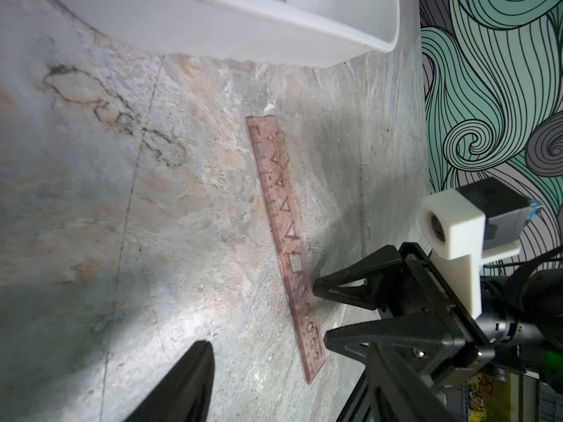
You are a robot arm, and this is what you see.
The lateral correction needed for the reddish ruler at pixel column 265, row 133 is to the left.
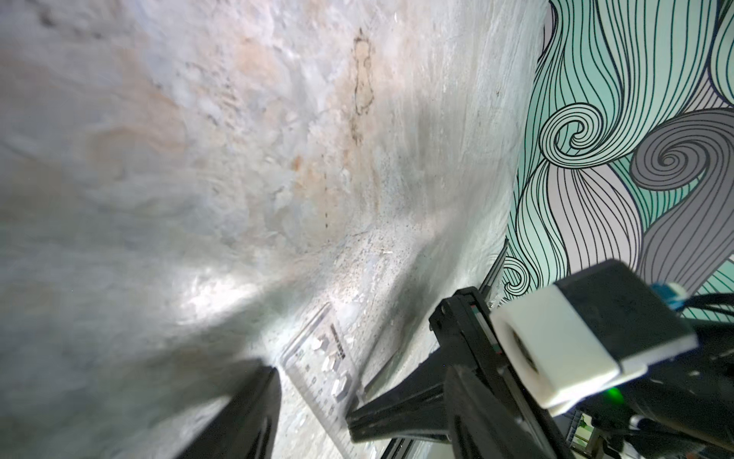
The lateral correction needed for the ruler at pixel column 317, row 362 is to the left.
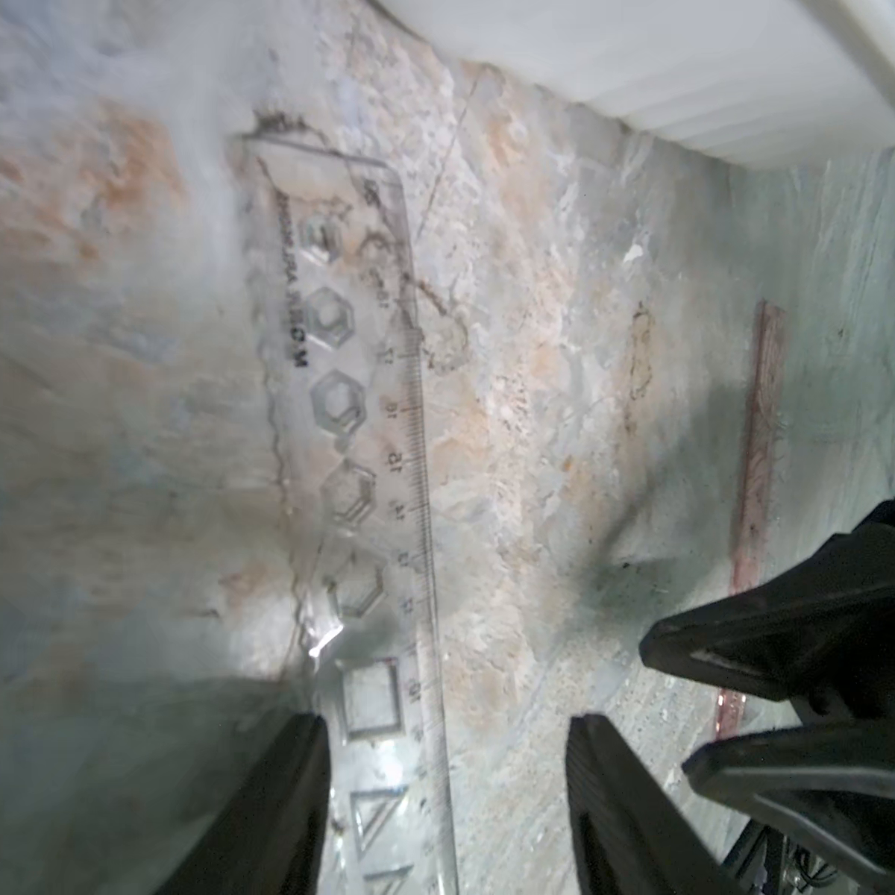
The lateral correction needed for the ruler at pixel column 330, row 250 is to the left.
